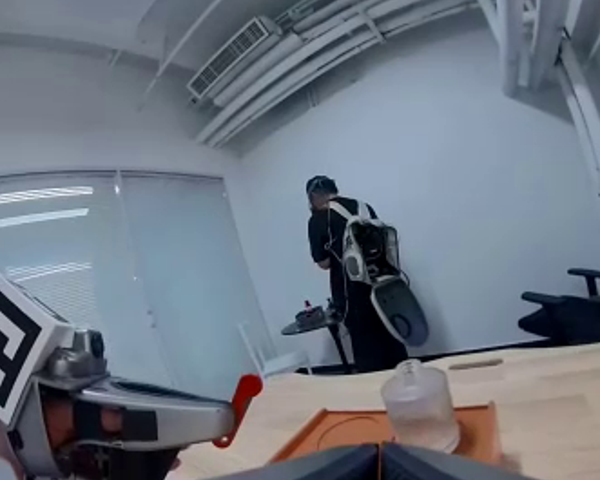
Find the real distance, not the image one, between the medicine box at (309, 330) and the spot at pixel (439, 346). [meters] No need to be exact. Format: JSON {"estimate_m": null}
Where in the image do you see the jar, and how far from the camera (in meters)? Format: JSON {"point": [419, 406], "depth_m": 0.2}
